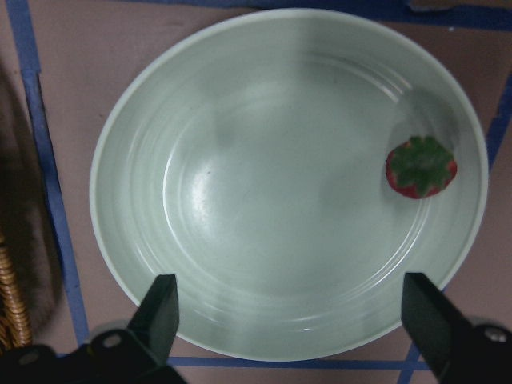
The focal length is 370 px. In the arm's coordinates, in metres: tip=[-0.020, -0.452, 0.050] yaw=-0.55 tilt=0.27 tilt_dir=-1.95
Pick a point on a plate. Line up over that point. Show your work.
Plate: at (238, 183)
Where the gripper would land: (279, 213)
Gap right in the picture ≈ -0.021 m
Gap up in the picture ≈ 0.020 m
Picture right, in the arm's axes = (cos(yaw), sin(yaw)) = (cos(-0.55), sin(-0.55)) = (0.853, -0.523)
Picture up, in the arm's axes = (-sin(yaw), cos(yaw)) = (0.523, 0.853)
Move = gap right × picture right + gap up × picture up = -0.021 × (0.853, -0.523) + 0.020 × (0.523, 0.853) = (-0.007, 0.028) m
New position = tip + move = (-0.020, -0.452) + (-0.007, 0.028) = (-0.027, -0.424) m
Length of the move = √((-0.007)² + 0.028²) = 0.029 m
Lined up before the move (within 0.02 m)? 0.029 ≥ 0.02, so no
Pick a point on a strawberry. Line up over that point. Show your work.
Strawberry: at (420, 166)
Where the gripper would land: (279, 213)
Gap right in the picture ≈ 0.066 m
Gap up in the picture ≈ 0.034 m
Picture right, in the arm's axes = (cos(yaw), sin(yaw)) = (cos(-0.55), sin(-0.55)) = (0.853, -0.523)
Picture up, in the arm's axes = (-sin(yaw), cos(yaw)) = (0.523, 0.853)
Move = gap right × picture right + gap up × picture up = 0.066 × (0.853, -0.523) + 0.034 × (0.523, 0.853) = (0.074, -0.006) m
New position = tip + move = (-0.020, -0.452) + (0.074, -0.006) = (0.054, -0.458) m
Length of the move = √(0.074² + (-0.006)²) = 0.074 m
Lined up before the move (within 0.02 m)? 0.074 ≥ 0.02, so no
